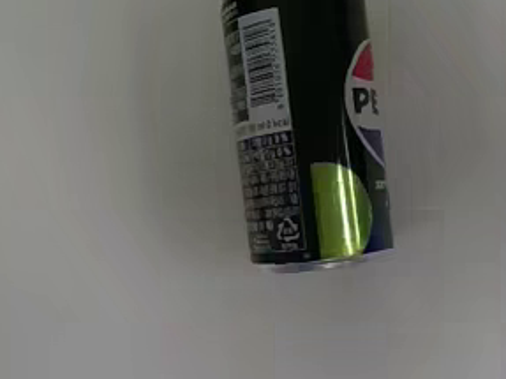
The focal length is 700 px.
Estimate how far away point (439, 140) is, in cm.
26.7
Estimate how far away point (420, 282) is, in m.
0.27
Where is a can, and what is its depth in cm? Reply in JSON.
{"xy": [307, 122], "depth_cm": 22.8}
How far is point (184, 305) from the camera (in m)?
0.29
